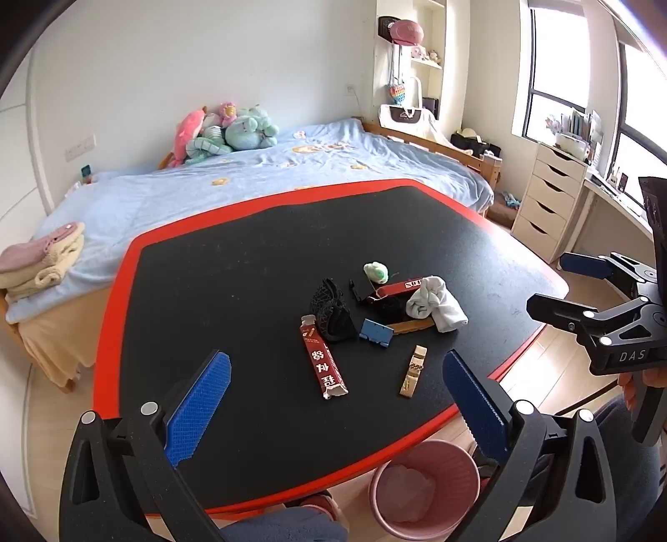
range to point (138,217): 64 centimeters.
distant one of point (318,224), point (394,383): Point (318,224).
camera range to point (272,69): 113 centimeters.
